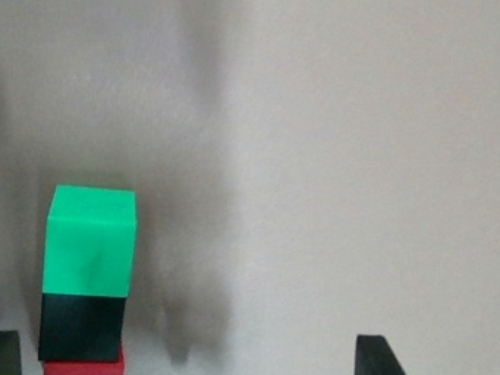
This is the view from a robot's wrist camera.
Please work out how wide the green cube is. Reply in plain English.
I'd say 33 mm.
